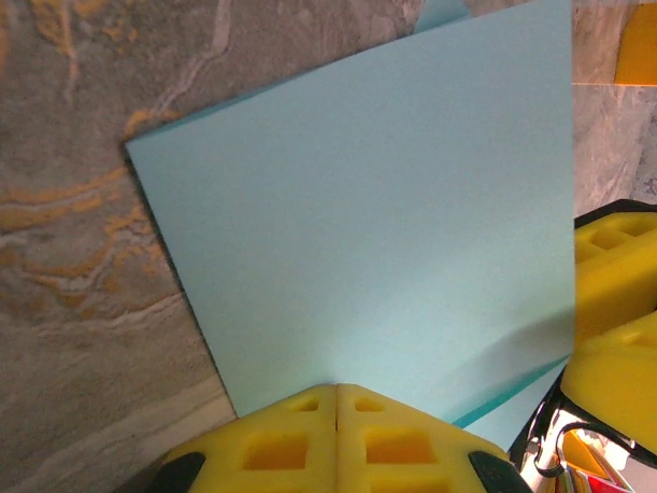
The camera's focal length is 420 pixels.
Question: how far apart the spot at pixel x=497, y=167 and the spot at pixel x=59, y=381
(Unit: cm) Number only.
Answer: 8.8

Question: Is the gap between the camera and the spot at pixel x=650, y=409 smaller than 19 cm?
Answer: yes

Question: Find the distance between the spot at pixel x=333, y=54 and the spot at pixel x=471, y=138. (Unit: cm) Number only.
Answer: 3.6

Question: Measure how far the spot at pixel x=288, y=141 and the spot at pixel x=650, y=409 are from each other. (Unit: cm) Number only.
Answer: 9.6

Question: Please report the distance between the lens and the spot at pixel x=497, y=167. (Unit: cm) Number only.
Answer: 9.3

